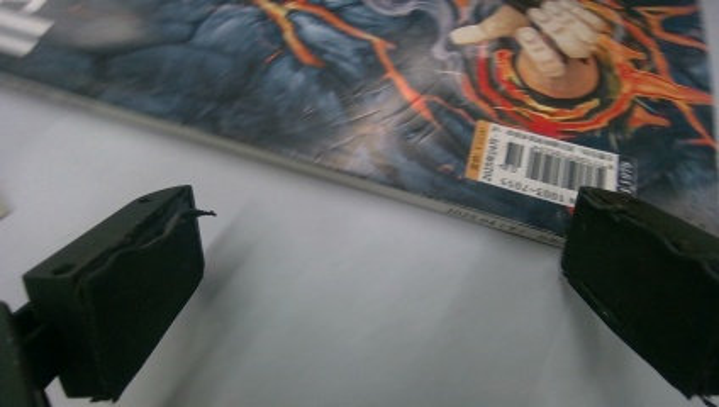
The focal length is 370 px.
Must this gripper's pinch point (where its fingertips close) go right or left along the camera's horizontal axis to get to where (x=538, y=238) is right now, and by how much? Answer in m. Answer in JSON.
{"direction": "right", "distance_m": 0.039}

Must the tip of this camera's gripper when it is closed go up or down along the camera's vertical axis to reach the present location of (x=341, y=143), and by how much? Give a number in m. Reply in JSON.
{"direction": "up", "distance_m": 0.020}

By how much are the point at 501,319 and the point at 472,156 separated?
4.5 cm

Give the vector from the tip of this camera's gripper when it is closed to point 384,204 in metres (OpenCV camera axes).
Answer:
(-0.003, -0.002, -0.006)

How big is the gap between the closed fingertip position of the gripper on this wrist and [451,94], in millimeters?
41

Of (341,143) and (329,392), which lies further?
(341,143)

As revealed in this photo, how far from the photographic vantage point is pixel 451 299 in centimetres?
9.4

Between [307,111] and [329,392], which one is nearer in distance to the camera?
[329,392]

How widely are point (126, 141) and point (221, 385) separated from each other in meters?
0.080

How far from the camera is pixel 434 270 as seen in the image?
0.320ft

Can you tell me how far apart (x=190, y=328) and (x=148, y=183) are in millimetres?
45

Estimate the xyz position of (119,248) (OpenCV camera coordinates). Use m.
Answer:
(-0.041, 0.008, 0.062)

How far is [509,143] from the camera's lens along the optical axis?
10.9 cm

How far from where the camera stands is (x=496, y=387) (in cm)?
8.6

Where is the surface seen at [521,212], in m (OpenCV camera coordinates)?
(0.044, 0.002, 0.101)

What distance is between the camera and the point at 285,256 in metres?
0.099

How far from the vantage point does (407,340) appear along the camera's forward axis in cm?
9.0

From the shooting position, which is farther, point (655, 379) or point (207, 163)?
point (207, 163)

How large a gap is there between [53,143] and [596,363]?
0.166 meters

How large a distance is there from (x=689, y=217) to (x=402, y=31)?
9.8 centimetres

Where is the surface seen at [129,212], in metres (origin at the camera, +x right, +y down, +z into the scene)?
(-0.045, 0.002, 0.071)

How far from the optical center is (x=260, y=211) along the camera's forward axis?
0.105 meters

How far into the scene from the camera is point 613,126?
0.112m

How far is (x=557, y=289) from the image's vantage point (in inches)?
3.75

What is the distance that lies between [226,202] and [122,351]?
0.051m
